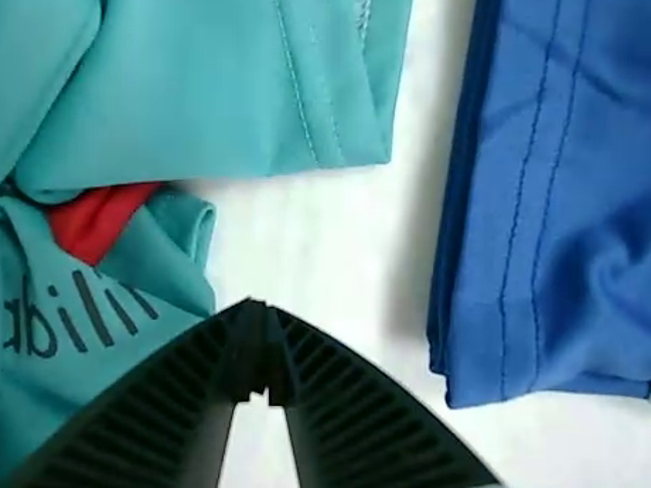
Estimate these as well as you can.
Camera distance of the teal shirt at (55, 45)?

11.7 cm

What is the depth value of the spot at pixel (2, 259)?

13.2 cm

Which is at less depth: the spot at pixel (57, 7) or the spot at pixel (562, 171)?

the spot at pixel (57, 7)

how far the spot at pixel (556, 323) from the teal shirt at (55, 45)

12.6 cm

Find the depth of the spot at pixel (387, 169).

16.1 cm

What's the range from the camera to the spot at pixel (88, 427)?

9.2 cm

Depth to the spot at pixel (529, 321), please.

15.7 cm

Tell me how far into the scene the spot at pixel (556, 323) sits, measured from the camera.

15.7 cm

